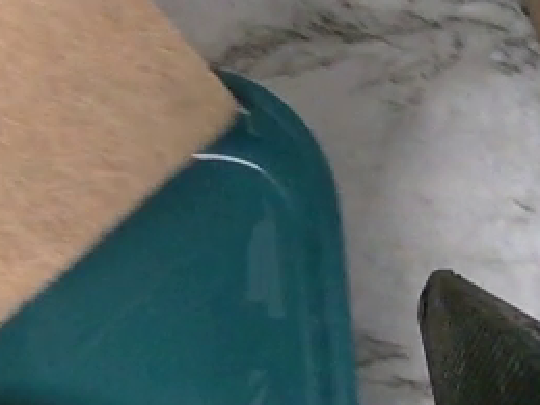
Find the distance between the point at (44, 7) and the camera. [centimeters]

Somewhere near 24.0 centimeters.

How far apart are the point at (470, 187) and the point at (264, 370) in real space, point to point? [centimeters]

Around 9.7 centimeters, point to point.

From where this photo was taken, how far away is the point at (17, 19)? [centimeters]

About 24.1 centimeters.

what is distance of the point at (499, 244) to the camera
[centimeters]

I'd estimate 28.9 centimeters.

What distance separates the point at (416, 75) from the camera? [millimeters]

It's roughly 300 millimeters from the lens.

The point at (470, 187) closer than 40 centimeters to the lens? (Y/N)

Y

